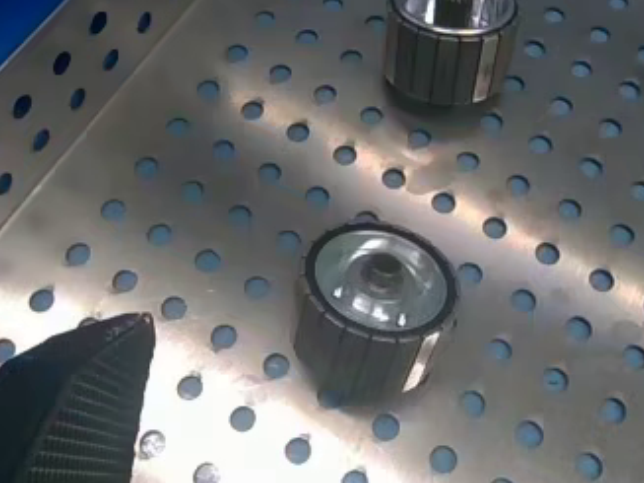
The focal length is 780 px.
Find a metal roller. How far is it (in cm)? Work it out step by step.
Position in the image: (450, 16)
Edge pixels: (386, 33), (512, 41)
Span in pixels = √((512 − 386)² + (41 − 33)²) = 126 px
Physical span ≈ 3.8 cm
Depth = focal length × physical span ÷ span in pixels = 780 × 3.8 ÷ 126 = 23.5 cm
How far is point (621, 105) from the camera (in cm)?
25.1
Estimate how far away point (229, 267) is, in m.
0.220
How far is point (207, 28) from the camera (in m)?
0.256
